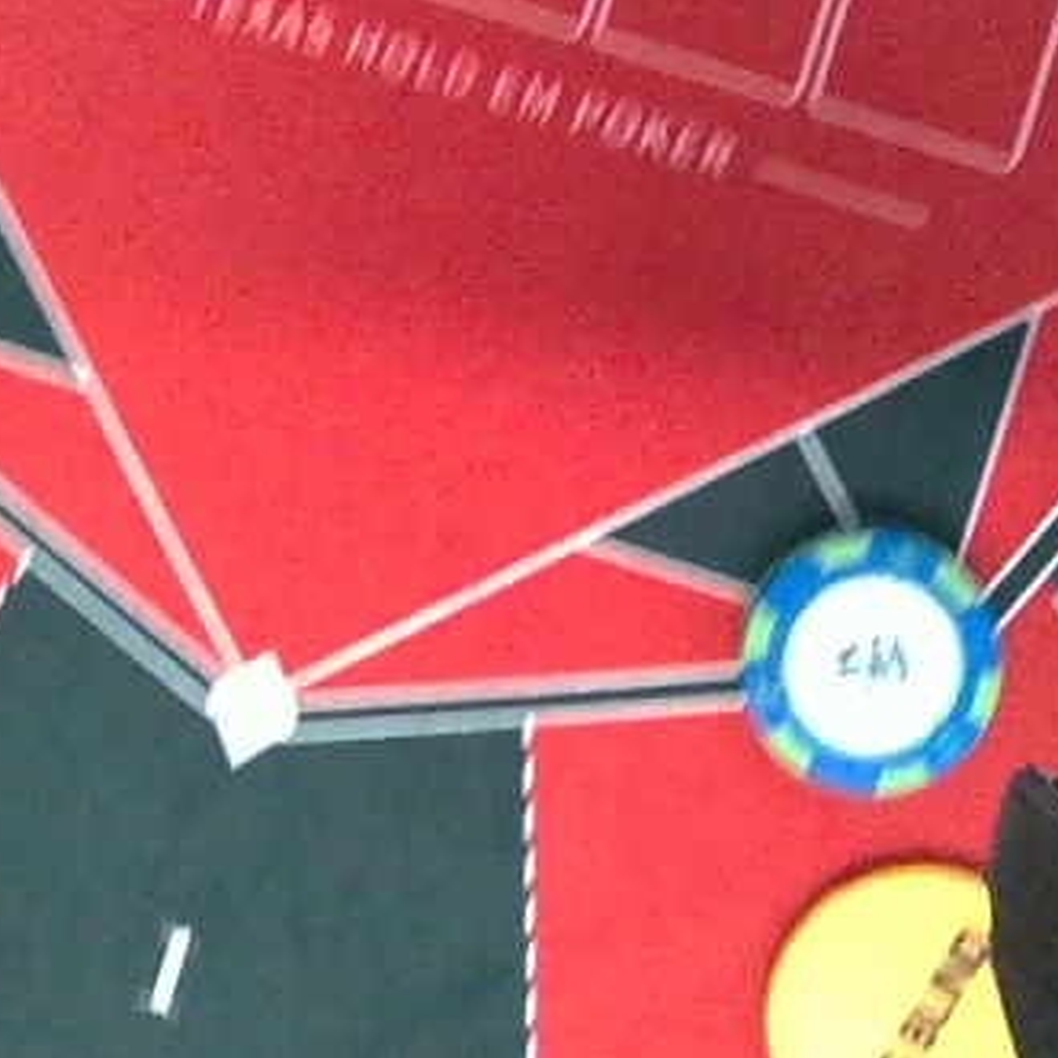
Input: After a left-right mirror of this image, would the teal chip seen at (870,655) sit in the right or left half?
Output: Left
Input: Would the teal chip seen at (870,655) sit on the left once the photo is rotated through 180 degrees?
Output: Yes
